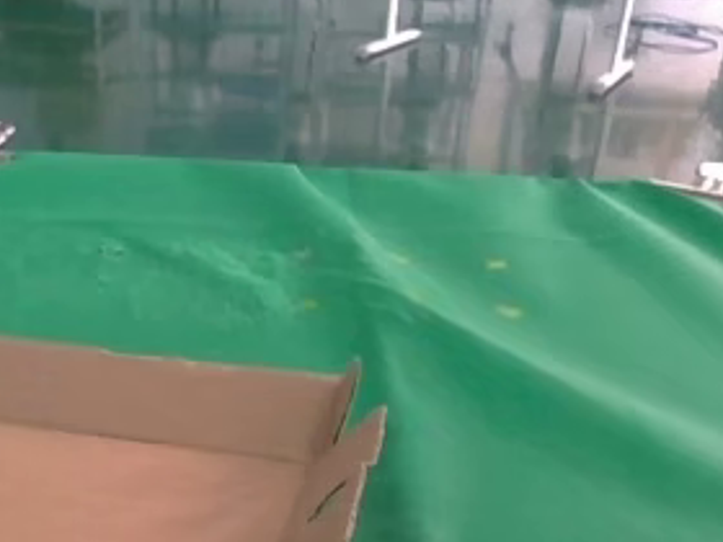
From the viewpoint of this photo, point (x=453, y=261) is 602mm away.
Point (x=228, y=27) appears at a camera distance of 3976mm.
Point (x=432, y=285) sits 571mm from the camera.
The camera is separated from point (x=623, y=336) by 532mm.
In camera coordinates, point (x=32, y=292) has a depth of 529mm.
